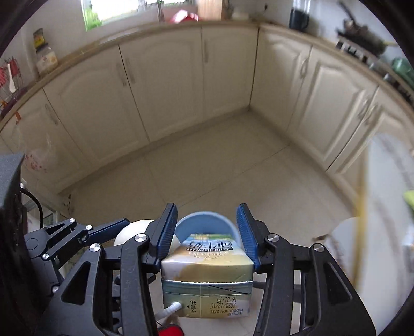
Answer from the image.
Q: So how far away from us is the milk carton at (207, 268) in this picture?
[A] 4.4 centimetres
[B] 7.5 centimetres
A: B
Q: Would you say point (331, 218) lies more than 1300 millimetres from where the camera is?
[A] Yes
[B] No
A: B
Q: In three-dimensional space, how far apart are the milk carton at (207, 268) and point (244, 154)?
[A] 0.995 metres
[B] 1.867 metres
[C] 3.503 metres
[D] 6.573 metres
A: A
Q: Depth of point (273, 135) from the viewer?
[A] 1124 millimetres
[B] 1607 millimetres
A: A
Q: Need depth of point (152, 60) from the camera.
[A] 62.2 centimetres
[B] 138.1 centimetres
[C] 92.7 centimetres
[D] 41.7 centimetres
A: A
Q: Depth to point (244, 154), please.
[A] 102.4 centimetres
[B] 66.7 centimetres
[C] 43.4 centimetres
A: A
